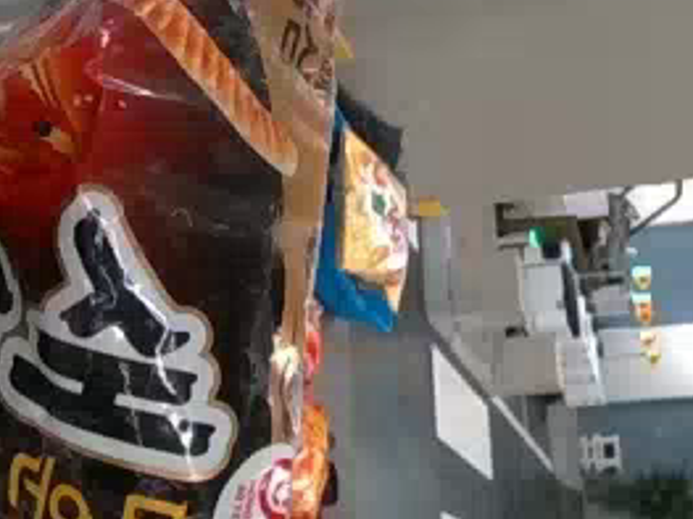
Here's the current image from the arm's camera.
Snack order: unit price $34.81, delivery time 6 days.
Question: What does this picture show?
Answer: A sideways view of a shiny dark snack package with large Korean lettering up close, with other colourful packages and a blurry room with white equipment behind it.

Question: Estimate the real-world distance between the spot at pixel [494, 27] and the black-and-orange puffy bag located at [127, 341]. Measure in cm. Just the number.
Answer: 153

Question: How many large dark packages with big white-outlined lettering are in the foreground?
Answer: One

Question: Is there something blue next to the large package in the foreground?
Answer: Yes

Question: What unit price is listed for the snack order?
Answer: $34.81

